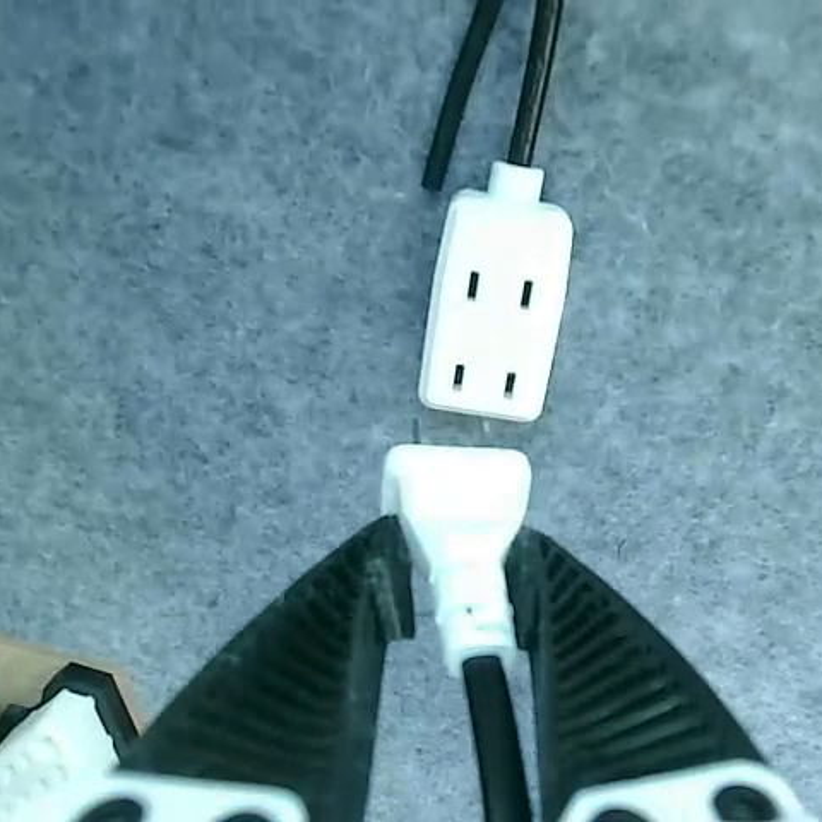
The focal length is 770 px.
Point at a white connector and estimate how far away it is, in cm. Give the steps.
Location: (502, 261)
Edges: (480, 415), (518, 167)
Size in the image = √((518 - 480)² + (415 - 167)²) = 251 px
True size ≈ 5.6 cm
Distance = focal length × true size / size in the image = 770 × 5.6 / 251 = 17.2 cm
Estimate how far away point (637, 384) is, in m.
0.195
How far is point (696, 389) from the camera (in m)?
0.195
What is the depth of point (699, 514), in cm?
20.9
